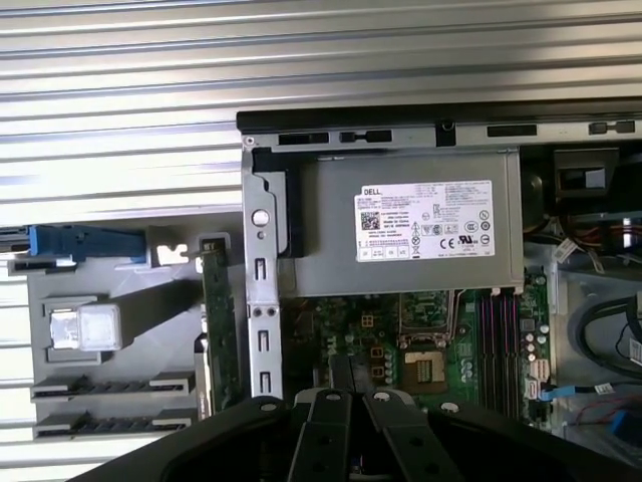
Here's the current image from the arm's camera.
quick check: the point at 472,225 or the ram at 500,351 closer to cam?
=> The point at 472,225, I think.
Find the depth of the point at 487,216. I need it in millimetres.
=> About 222 mm from the camera.
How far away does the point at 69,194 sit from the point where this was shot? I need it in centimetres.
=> It's 38.2 cm away.
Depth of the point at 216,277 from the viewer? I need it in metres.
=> Maybe 0.320 m.
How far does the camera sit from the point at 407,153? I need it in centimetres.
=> 21.9 cm or so.
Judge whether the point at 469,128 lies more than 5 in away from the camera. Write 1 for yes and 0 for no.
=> 1
